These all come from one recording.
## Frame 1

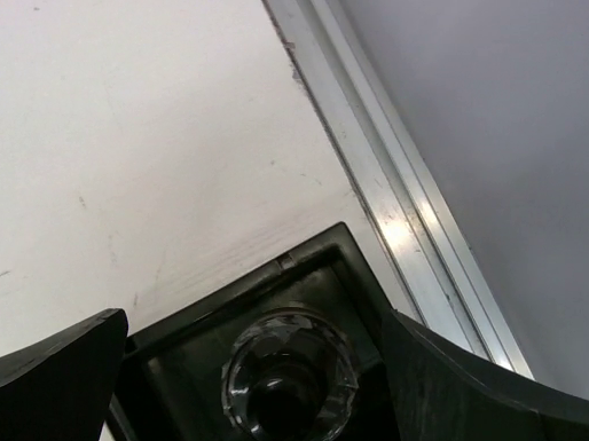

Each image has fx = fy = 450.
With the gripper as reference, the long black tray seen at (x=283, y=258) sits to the right.
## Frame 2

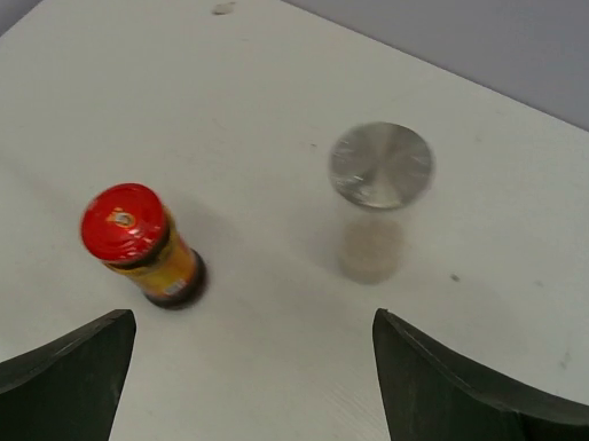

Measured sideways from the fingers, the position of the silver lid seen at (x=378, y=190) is 7.5 centimeters to the right.
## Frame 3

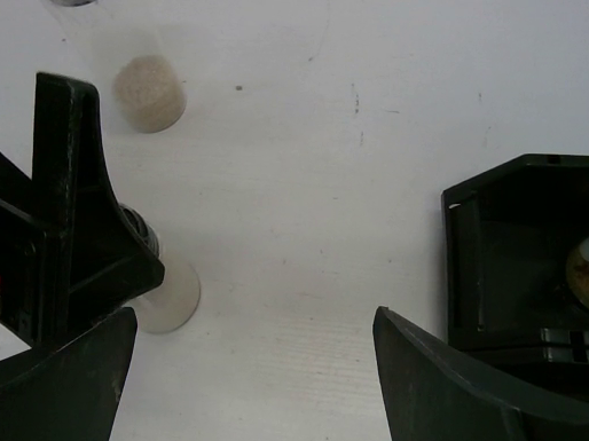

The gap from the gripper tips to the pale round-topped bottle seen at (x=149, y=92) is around 30.3 centimeters.
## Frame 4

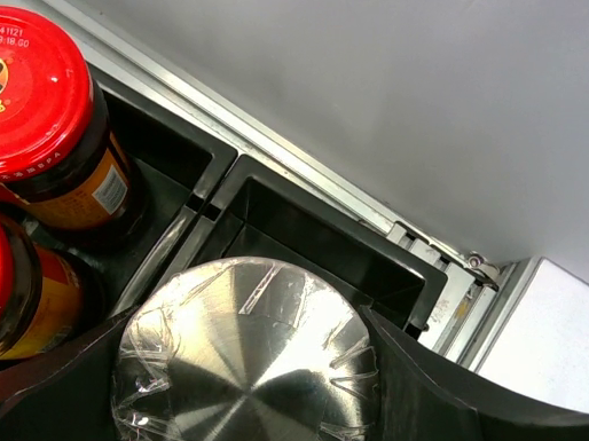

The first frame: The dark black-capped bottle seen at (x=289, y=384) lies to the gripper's right.
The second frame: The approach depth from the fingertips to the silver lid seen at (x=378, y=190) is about 14.3 centimeters.
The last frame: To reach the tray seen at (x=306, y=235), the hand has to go right.
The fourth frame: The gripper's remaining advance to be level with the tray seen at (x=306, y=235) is 9.2 centimeters.
